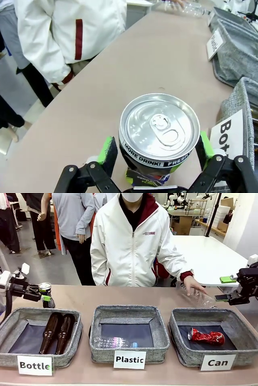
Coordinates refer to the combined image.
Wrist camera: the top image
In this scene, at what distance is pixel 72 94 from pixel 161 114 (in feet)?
0.725

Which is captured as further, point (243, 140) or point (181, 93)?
point (181, 93)

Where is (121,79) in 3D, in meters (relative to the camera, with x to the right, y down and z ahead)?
(-0.016, -0.040, 0.302)

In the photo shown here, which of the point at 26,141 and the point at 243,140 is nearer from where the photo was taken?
the point at 243,140

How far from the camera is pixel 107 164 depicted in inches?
4.27

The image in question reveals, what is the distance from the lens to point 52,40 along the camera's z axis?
40.1cm

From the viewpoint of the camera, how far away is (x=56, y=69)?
43.4cm

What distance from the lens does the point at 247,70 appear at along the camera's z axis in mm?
250

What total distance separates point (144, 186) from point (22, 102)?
1.681 metres

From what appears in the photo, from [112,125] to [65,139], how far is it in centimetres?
7.9

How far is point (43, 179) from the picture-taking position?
16.4 cm

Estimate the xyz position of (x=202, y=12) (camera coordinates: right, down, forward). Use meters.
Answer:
(0.418, -0.494, 0.659)

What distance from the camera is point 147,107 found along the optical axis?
99mm

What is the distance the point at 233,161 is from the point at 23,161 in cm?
27.2

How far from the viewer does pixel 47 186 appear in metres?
0.159

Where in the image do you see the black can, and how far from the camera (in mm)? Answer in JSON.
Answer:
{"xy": [161, 128], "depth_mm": 86}

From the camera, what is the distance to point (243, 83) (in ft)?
0.655

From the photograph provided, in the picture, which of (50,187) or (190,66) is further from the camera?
(190,66)
